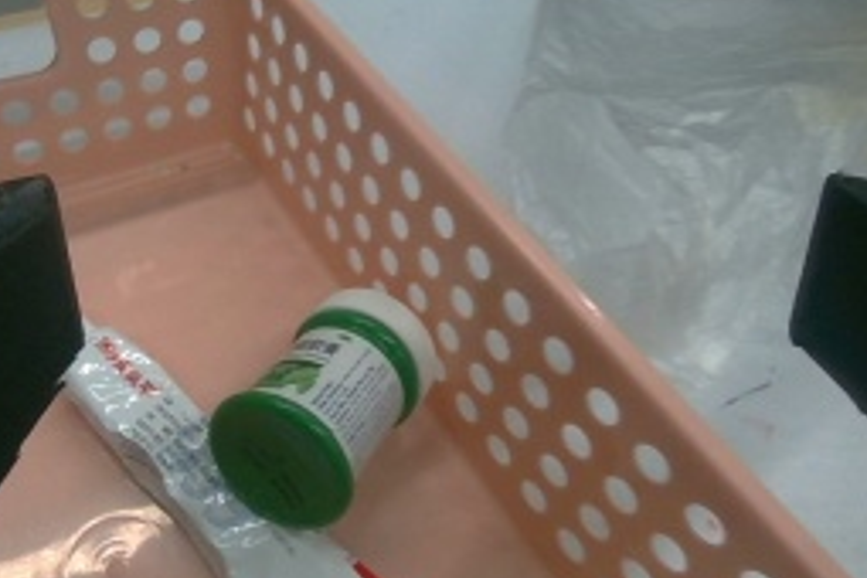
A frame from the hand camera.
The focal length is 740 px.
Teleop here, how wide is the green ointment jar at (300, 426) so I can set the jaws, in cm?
3.2cm

